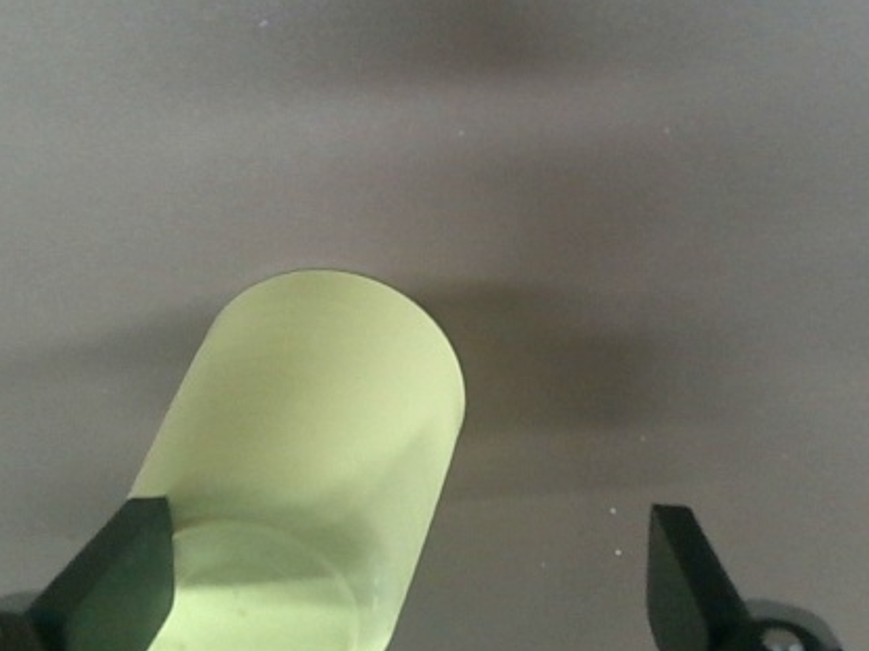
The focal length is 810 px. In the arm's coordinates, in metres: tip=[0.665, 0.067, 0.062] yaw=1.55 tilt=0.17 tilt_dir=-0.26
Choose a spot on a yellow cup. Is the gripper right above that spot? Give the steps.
Yellow cup: at (302, 451)
Spot straight below the gripper: (418, 524)
Gap right in the image ~ -0.020 m
Gap up in the image ~ 0.020 m
Image right, in the arm's axes = (cos(yaw), sin(yaw)) = (cos(1.55), sin(1.55)) = (0.021, 1.000)
Image up, in the arm's axes = (-sin(yaw), cos(yaw)) = (-1.000, 0.021)
Move = gap right * image right + gap up * image up = -0.020 * (0.021, 1.000) + 0.020 * (-1.000, 0.021) = (-0.020, -0.020) m
Target = tip + move = (0.665, 0.067) + (-0.020, -0.020) = (0.645, 0.047) m
Distance to move = sqrt((-0.020)**2 + (-0.020)**2) = 0.028 m
Lined up (within 0.02 m)? 0.028 >= 0.02, so no
